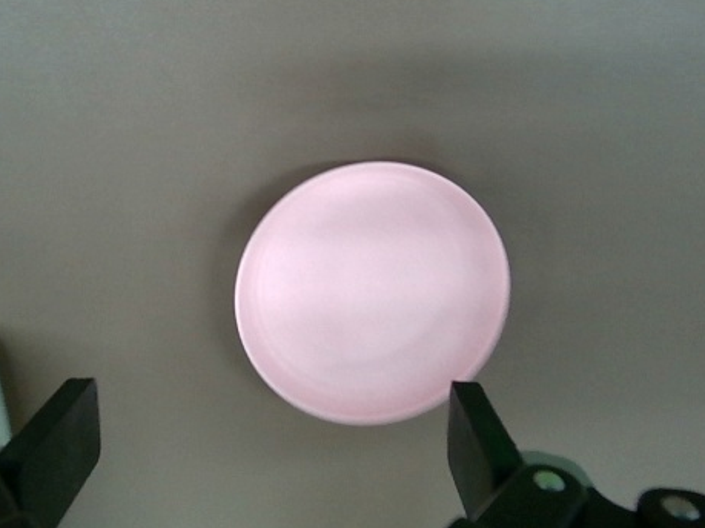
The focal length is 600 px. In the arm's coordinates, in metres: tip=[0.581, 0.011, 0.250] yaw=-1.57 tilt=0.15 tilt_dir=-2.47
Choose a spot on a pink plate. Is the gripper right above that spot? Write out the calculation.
Pink plate: pixel (374, 290)
Spot straight below the gripper: (261, 204)
Error right in the image ≈ 0.081 m
Error up in the image ≈ -0.070 m
Image right, in the arm's axes = (cos(yaw), sin(yaw)) = (cos(-1.57), sin(-1.57)) = (0.001, -1.000)
Image up, in the arm's axes = (-sin(yaw), cos(yaw)) = (1.000, 0.001)
Move = error right × image right + error up × image up = 0.081 × (0.001, -1.000) + (-0.070) × (1.000, 0.001) = (-0.070, -0.081) m
Goal = tip + move = (0.581, 0.011) + (-0.070, -0.081) = (0.511, -0.070) m
Length of the move = √((-0.070)² + (-0.081)²) = 0.107 m
Lined up (within 0.02 m)? 0.107 ≥ 0.02, so no
